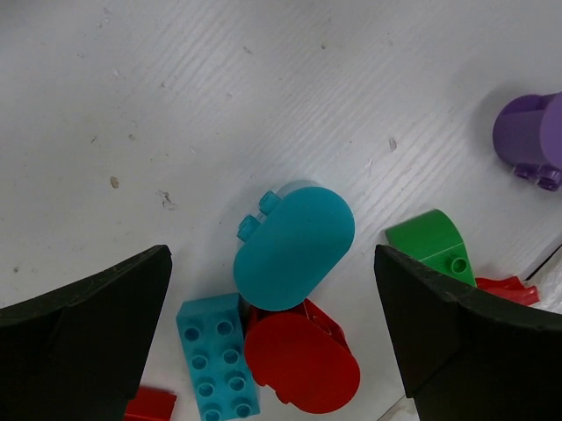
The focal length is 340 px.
In standard pixel coordinates, does the red lego at (297, 353) have a smaller x-coordinate than the purple lego at (528, 127)?
Answer:
Yes
If this photo were mirrored horizontally, would the red lego at (297, 353) appear to the right or left of the purple lego at (528, 127)?
Answer:
Right
Scrolling through this picture from its upper end, which of the purple lego at (528, 127) or the red lego at (297, 353) do you come across first?
Answer:
The purple lego
